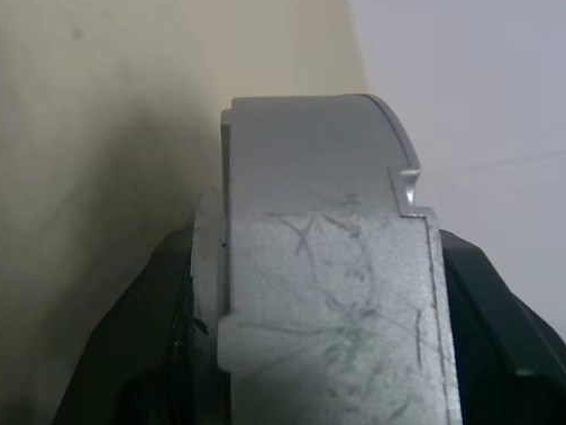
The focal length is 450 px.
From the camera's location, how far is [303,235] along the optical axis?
6.3 centimetres

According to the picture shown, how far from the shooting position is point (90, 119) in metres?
0.096

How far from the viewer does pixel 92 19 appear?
4.03 inches

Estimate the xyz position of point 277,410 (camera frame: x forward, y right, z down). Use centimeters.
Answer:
(5.7, -0.1, 2.5)

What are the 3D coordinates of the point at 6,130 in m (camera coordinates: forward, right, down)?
(0.076, -0.051, -0.015)

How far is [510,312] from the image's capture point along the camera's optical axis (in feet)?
0.223

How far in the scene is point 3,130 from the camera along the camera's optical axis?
0.076 m

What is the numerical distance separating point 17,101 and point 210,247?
4.7 centimetres

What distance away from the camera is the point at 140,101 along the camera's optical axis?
4.46 inches

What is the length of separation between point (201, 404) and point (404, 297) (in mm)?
35

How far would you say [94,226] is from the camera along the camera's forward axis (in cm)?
9.1

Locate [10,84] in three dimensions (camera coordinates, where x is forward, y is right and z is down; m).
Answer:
(0.079, -0.051, -0.024)

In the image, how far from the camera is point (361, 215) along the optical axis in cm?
6.5

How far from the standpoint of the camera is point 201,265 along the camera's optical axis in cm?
7.2

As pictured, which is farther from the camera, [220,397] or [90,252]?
[90,252]

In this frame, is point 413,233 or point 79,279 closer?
point 413,233

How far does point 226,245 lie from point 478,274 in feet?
0.136

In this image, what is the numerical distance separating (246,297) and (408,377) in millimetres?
23

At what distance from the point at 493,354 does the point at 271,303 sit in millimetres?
32

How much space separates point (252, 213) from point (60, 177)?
46mm
